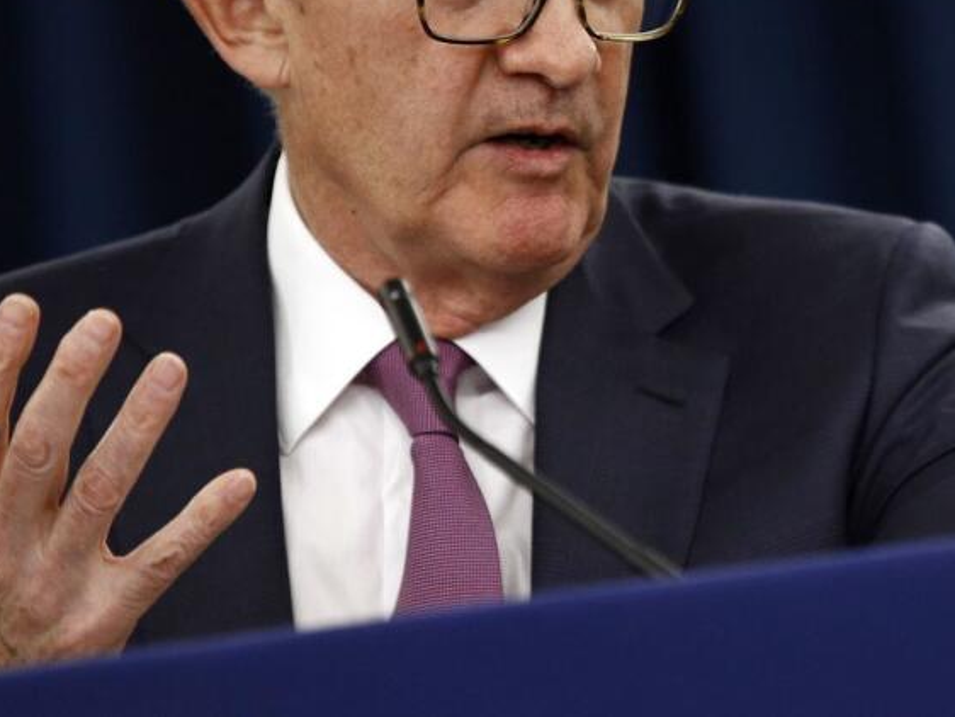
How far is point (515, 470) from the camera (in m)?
5.396
